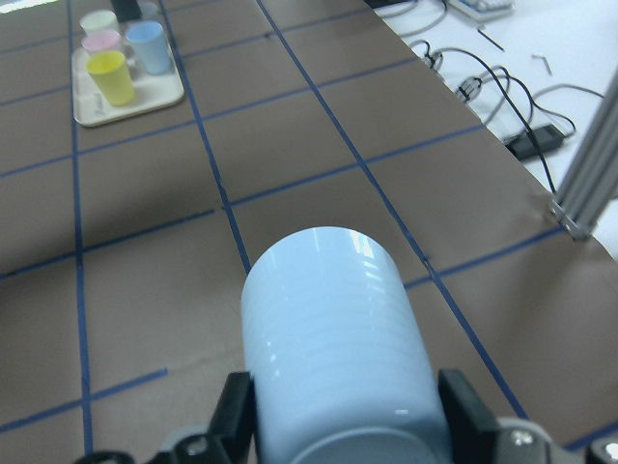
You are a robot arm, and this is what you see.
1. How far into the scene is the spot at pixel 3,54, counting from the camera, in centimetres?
Around 109.8 cm.
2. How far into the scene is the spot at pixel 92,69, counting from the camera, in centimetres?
Around 88.2 cm.
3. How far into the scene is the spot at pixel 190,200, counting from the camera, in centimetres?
Around 75.0 cm.
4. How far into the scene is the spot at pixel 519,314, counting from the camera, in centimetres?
Around 58.2 cm.
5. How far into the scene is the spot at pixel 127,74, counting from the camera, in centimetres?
Around 90.4 cm.
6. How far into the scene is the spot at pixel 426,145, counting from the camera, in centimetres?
Around 78.9 cm.
